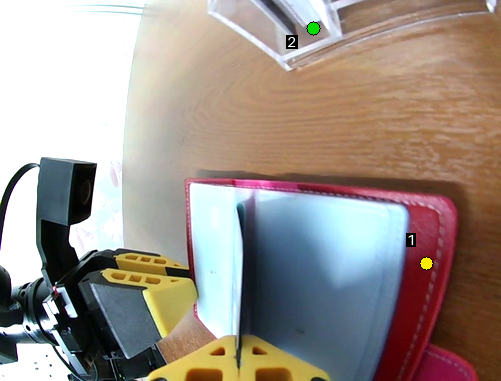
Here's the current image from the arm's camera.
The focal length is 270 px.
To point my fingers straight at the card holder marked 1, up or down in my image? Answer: up
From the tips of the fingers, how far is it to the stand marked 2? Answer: ~120 mm
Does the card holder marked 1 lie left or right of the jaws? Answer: right
